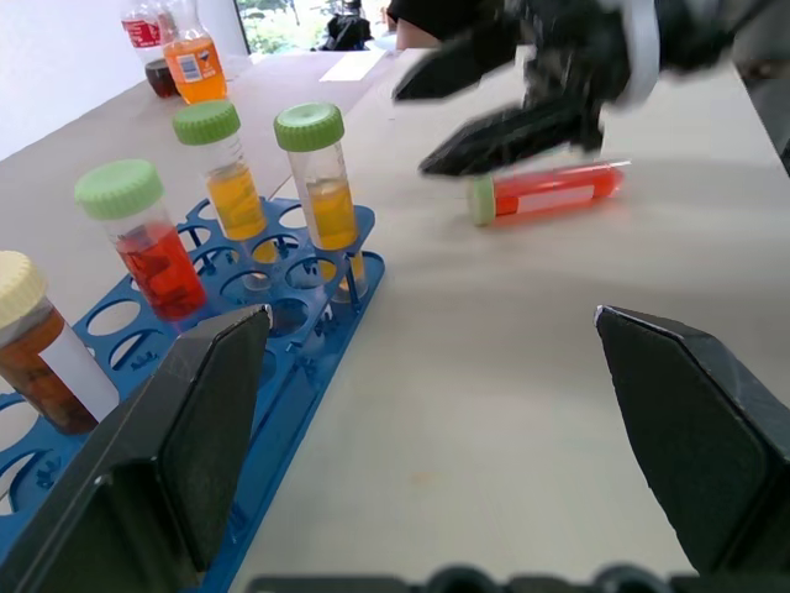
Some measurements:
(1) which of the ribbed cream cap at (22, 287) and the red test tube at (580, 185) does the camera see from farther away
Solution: The red test tube.
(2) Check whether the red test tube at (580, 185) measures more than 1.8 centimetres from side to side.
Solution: Yes.
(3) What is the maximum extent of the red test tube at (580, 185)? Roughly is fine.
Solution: 11 centimetres.
